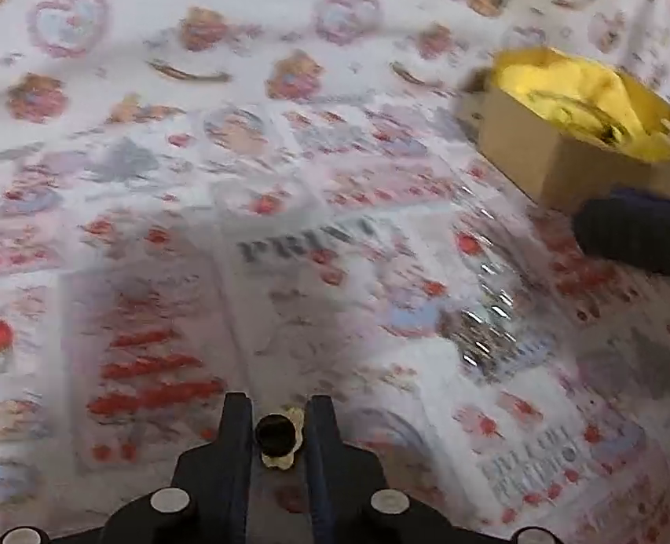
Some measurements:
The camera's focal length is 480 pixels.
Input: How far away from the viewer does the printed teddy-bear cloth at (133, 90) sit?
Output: ~20.9 cm.
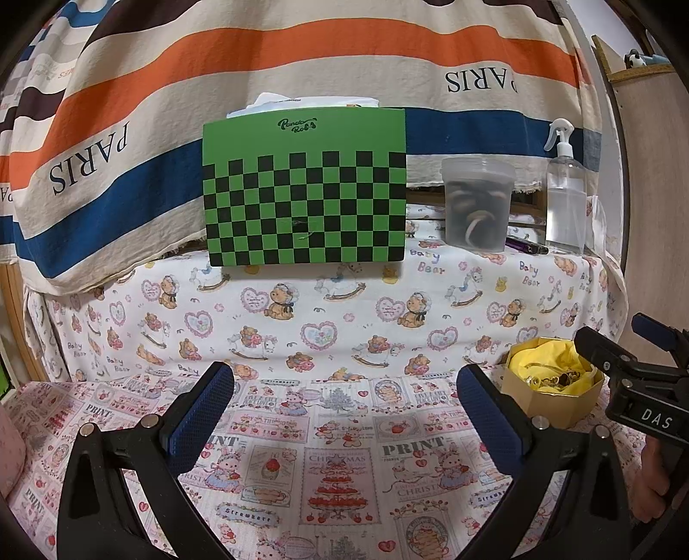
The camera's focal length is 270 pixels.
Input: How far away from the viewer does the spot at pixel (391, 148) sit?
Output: ~18.8 cm.
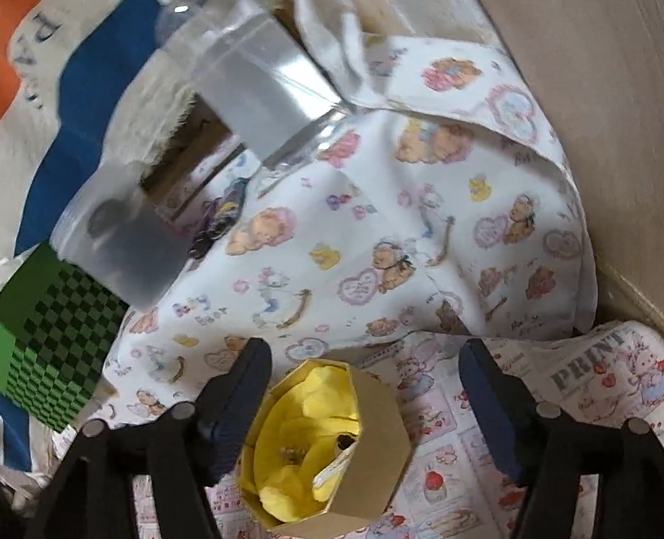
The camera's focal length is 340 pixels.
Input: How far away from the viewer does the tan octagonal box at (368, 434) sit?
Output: ~15.7 cm.
